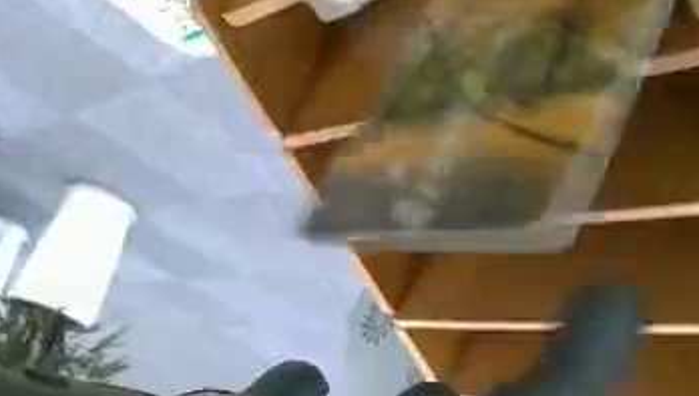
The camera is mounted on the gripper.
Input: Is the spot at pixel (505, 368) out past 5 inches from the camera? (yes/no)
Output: Yes.
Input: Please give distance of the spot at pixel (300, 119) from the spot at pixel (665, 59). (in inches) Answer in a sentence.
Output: The real-world distance between the spot at pixel (300, 119) and the spot at pixel (665, 59) is approximately 3.1 inches.
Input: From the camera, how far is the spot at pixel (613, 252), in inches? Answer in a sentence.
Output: The depth of the spot at pixel (613, 252) is 6.4 inches.
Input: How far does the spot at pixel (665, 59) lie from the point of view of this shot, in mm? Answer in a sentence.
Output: The distance from the camera to the spot at pixel (665, 59) is 116 millimeters.
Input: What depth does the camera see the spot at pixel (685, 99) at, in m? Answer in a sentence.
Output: From the lens, the spot at pixel (685, 99) is about 0.140 meters away.
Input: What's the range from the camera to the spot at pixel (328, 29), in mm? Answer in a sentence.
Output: Looking through the camera, the spot at pixel (328, 29) is about 185 millimeters away.
